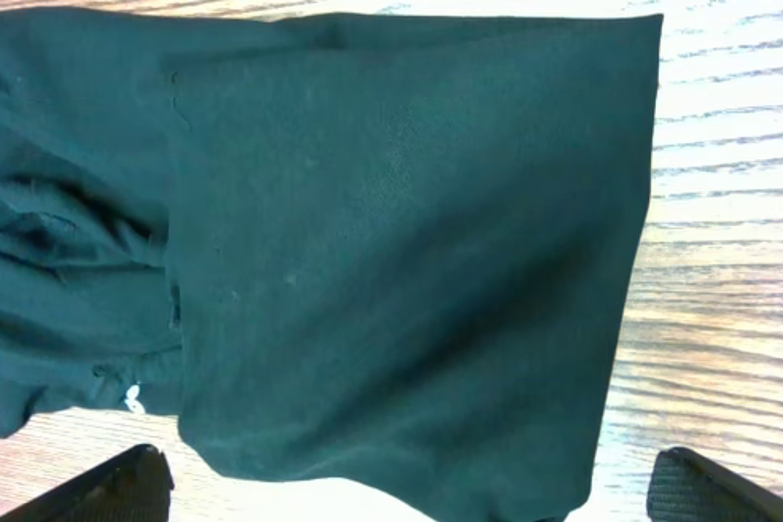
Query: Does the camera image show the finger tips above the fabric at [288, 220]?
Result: nope
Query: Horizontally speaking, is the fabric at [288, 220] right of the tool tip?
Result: nope
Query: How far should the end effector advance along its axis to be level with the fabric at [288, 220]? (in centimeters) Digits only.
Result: 14.3
